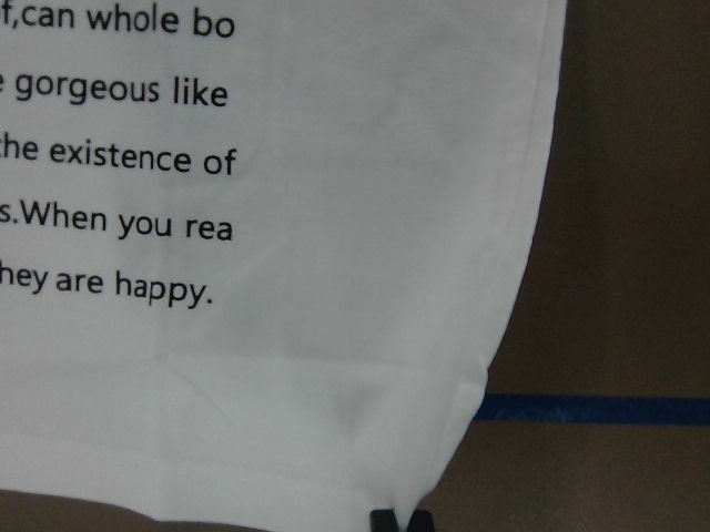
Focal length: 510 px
Pixel column 115, row 177 is how far from pixel column 345, row 84? (in millimetres) Roughly is fine. Return JSON.
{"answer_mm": 86}
Is the separation between pixel column 115, row 177 and the camera under 82 mm? Return JSON.
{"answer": false}
What's the z-distance of pixel column 191, row 73 from the camera? (in millimetres) Roughly is fine. Return JSON.
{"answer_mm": 172}
